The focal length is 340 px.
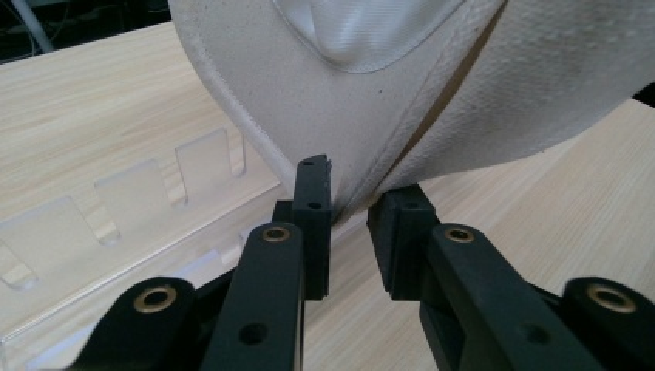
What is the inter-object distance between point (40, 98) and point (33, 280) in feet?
0.691

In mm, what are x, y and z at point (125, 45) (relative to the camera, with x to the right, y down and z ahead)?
(-215, -149, 355)

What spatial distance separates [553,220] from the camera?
0.236 meters

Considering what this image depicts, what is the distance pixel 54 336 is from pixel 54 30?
187.5cm

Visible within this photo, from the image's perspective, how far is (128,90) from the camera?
0.305 metres

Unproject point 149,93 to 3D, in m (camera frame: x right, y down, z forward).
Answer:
(-0.163, -0.084, 0.304)

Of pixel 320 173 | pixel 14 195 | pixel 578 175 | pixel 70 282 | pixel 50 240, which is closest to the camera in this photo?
pixel 320 173

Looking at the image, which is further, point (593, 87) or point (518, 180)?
point (518, 180)

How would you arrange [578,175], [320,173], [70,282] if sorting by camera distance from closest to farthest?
[320,173] → [70,282] → [578,175]

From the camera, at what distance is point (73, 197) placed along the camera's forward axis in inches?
5.83

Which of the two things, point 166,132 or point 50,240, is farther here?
point 166,132

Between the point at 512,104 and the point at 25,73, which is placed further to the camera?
the point at 25,73

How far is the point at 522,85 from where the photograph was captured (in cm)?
6.2

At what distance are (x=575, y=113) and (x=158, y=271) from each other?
0.205 metres

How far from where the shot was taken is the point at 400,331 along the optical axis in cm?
18.3

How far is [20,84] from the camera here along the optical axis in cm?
30.1

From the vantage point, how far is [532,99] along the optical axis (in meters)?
0.065

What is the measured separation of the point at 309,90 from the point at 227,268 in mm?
120

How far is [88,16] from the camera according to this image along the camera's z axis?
5.107ft

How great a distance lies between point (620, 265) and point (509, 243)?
0.231ft

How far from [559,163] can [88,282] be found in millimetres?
343

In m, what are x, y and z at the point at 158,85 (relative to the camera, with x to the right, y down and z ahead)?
(-0.159, -0.094, 0.312)

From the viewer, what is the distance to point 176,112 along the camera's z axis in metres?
0.289
